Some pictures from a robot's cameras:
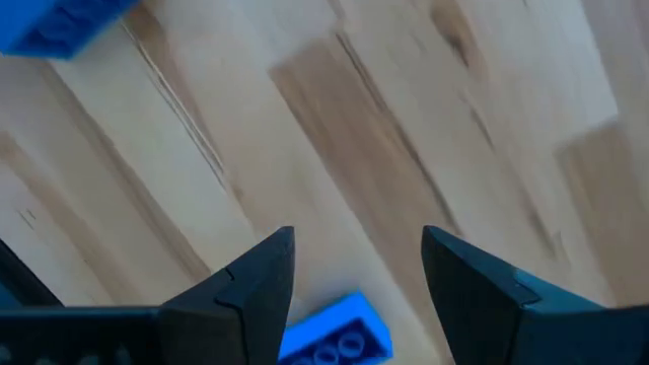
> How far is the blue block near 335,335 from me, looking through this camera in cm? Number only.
17.7
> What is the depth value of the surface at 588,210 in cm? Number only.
16.8
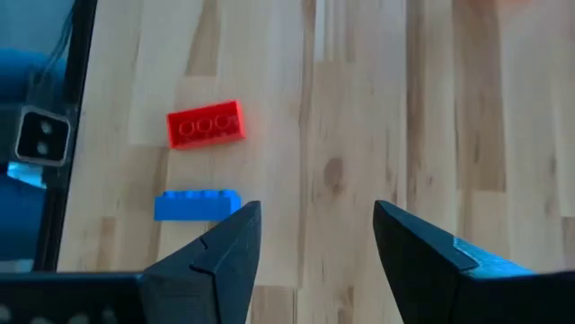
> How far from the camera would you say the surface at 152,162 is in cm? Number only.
27.2
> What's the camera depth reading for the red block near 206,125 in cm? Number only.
25.0
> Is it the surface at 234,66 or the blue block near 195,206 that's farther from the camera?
surface at 234,66
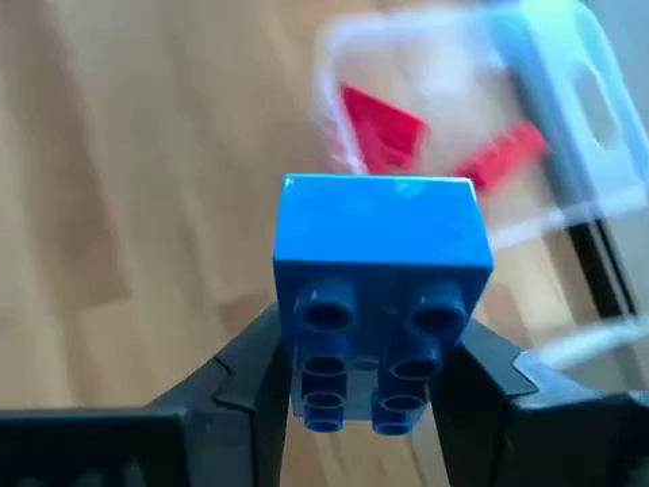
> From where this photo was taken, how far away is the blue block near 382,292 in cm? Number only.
6.9
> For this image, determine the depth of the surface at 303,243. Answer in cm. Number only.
6.7
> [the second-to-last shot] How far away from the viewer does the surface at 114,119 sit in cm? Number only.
27.8
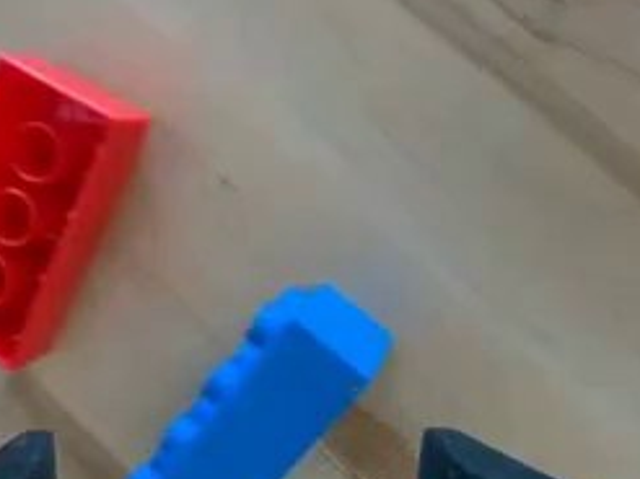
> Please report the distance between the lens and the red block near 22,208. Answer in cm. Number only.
17.8
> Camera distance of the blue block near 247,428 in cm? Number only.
16.0
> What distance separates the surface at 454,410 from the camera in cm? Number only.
18.7
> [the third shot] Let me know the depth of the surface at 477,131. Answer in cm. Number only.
34.6
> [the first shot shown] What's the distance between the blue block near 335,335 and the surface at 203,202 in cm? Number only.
10.1
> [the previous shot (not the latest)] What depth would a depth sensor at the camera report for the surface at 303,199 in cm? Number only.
7.3
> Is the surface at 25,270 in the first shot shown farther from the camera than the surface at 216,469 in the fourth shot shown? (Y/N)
Y.
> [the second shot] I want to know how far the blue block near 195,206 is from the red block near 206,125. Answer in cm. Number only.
6.9
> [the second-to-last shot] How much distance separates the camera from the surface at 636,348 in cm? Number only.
32.2
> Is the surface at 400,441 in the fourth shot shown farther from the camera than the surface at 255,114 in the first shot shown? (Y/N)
Y.
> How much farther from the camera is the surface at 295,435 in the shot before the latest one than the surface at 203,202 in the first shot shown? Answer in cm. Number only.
9.0
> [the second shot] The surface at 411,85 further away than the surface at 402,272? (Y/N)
Y.
